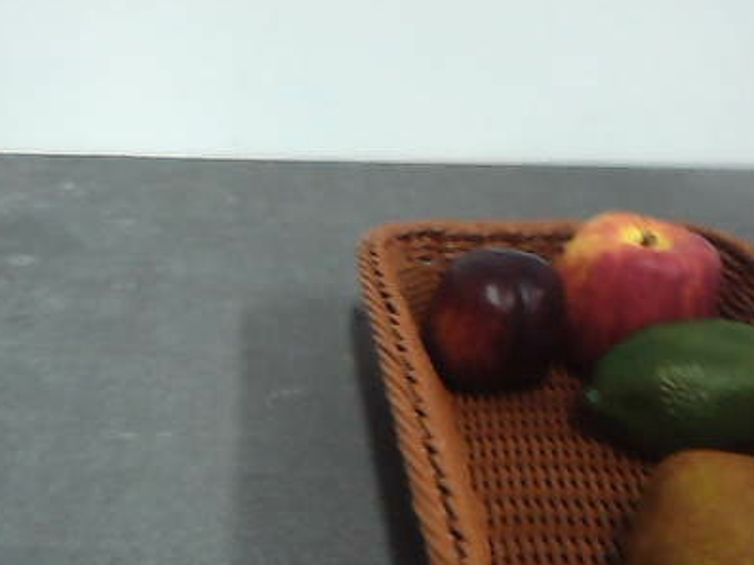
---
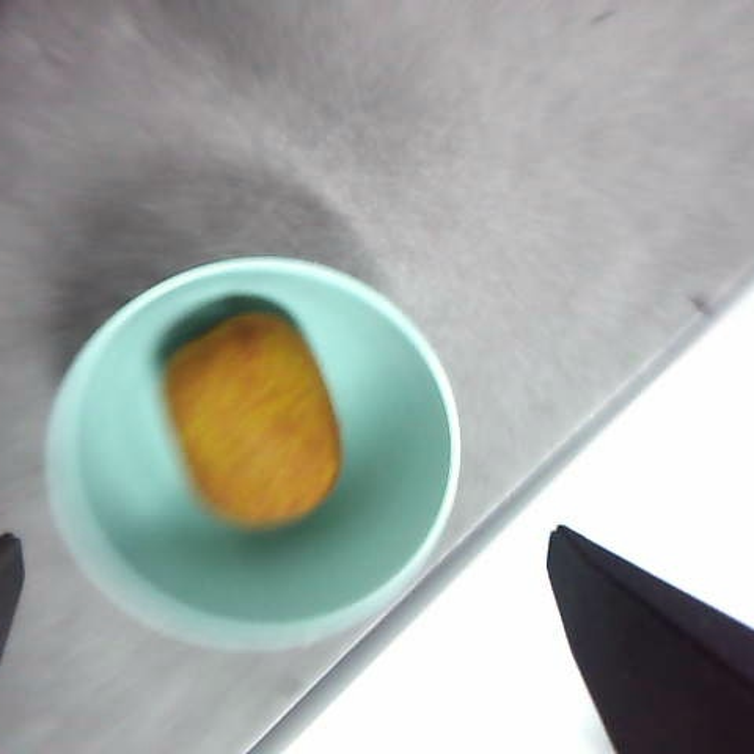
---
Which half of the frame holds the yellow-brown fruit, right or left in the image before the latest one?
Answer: right
